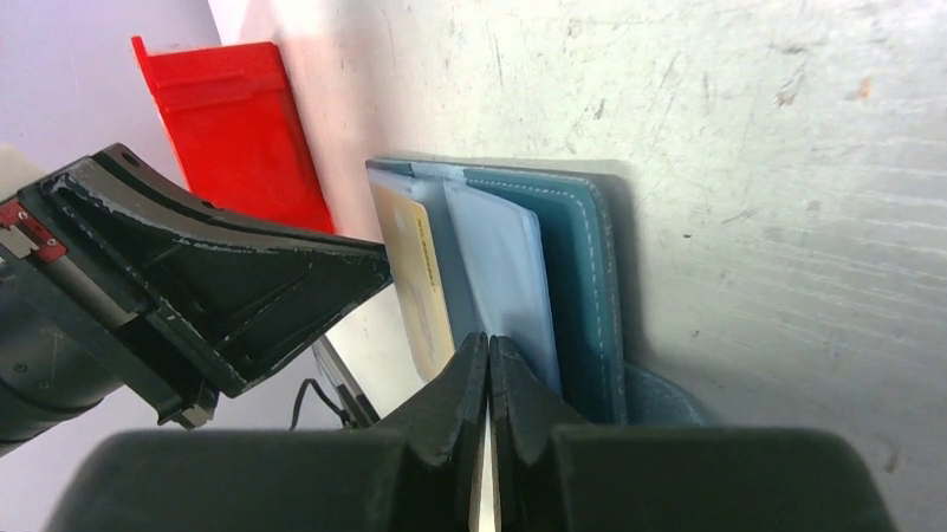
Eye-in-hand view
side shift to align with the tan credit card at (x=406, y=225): left: 0.028 metres
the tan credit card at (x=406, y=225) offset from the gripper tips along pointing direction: 0.047 metres
